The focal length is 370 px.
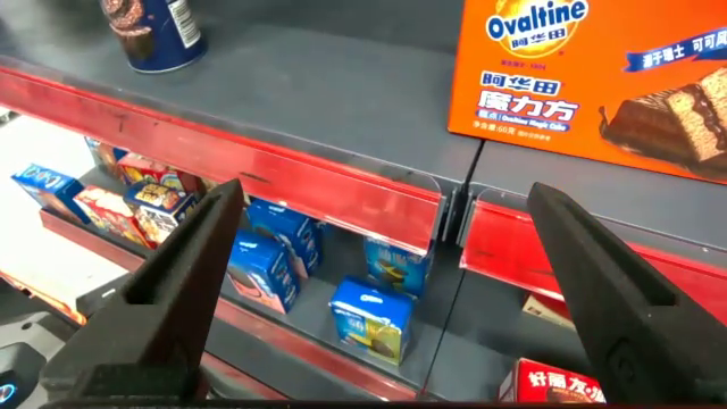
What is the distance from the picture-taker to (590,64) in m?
0.177

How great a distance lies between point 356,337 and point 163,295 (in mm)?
470

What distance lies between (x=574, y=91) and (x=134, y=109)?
12.02 inches

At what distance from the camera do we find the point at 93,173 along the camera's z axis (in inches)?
33.42

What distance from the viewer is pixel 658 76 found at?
17.0 cm

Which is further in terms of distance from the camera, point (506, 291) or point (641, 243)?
point (506, 291)

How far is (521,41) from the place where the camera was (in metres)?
0.181

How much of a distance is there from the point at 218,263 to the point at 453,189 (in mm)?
147

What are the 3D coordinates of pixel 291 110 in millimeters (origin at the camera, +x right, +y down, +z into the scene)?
(-51, -67, 266)

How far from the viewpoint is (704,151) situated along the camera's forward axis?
185 millimetres

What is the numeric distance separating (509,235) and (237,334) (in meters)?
0.615

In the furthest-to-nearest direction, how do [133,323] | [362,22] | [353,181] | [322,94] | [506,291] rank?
1. [506,291]
2. [362,22]
3. [322,94]
4. [353,181]
5. [133,323]

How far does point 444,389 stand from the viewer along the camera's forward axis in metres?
0.511

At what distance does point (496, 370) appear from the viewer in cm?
51.8

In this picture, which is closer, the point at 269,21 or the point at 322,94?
the point at 322,94

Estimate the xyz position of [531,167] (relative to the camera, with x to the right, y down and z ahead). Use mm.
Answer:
(97, -21, 213)

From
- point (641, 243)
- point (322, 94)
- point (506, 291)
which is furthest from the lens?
point (506, 291)

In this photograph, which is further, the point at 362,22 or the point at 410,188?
the point at 362,22

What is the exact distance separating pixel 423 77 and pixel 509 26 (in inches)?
4.16

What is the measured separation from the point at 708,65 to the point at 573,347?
475 mm

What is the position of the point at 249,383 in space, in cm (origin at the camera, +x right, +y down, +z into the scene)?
(-19.7, 31.3, 64.4)

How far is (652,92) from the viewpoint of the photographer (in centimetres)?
17.5

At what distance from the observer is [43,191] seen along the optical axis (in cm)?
69.6
